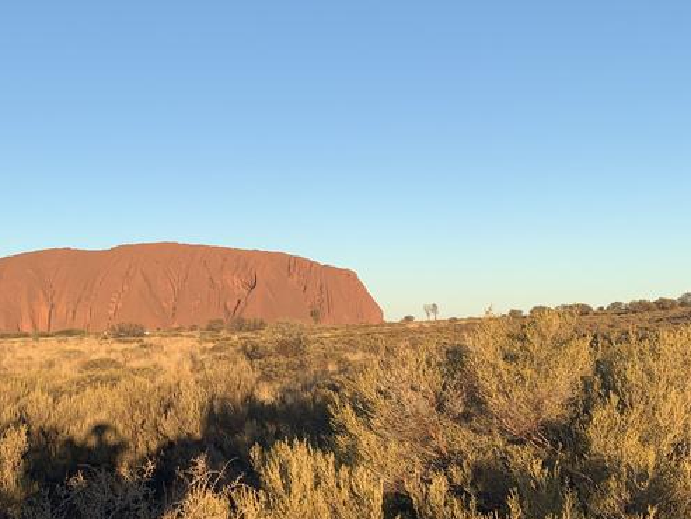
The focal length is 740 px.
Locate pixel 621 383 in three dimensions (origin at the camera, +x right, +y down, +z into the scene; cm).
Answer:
(239, 112, 722)

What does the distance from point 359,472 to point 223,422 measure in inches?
220

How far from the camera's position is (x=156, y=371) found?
16.1 metres

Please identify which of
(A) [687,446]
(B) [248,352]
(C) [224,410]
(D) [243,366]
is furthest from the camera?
(B) [248,352]

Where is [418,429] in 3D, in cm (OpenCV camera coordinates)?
(61, 157, 702)

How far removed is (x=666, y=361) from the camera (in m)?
7.31

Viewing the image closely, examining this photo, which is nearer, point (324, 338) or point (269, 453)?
point (269, 453)

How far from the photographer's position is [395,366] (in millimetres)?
7873

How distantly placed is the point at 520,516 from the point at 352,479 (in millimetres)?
1139

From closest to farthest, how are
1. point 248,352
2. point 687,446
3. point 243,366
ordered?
point 687,446
point 243,366
point 248,352

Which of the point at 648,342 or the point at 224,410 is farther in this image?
the point at 224,410

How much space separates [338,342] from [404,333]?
27.0 feet

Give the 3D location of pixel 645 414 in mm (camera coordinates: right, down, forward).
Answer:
(2249, 1206, 6295)

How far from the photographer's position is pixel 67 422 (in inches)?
378

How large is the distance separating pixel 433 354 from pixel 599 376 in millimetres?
1711

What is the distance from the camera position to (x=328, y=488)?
5.12 metres

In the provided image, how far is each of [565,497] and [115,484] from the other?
4605mm

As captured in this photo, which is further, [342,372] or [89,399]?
[342,372]

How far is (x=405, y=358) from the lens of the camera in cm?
798

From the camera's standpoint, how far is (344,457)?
6978mm

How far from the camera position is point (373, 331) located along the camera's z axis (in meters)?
40.8

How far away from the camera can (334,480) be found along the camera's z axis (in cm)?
527

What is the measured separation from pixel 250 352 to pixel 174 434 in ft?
43.5
